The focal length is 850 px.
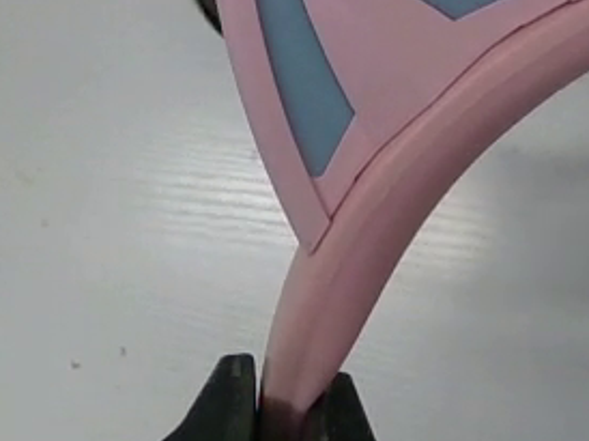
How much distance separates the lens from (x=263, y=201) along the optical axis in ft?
1.23

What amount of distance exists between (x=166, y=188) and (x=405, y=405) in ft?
0.47

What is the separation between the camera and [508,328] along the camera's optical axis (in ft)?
1.13

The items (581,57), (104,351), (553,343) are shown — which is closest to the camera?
(581,57)

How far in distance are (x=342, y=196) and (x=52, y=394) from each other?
31.7 cm

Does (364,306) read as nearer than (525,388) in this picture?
Yes

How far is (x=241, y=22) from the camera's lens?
12.0cm

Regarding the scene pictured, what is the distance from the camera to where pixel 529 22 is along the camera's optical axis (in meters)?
0.12

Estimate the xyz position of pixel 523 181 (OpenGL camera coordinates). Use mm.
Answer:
(94, 16, -345)

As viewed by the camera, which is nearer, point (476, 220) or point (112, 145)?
point (476, 220)

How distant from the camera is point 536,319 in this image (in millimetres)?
341

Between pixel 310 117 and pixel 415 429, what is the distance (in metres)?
0.26

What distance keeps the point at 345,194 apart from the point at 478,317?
9.51 inches

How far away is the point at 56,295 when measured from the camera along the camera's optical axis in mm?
402

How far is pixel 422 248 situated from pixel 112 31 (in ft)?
0.57

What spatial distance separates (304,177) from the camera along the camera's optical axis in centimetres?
12.2

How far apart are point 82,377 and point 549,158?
0.23m

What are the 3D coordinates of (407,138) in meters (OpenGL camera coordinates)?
(0.016, 0.011, -0.117)

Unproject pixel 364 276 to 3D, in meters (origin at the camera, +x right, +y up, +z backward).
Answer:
(0.010, -0.008, -0.122)

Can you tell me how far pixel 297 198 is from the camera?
0.12 m

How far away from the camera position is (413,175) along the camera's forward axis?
0.12m

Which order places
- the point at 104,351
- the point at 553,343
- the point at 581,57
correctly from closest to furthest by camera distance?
the point at 581,57 < the point at 553,343 < the point at 104,351

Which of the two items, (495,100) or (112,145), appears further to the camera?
(112,145)
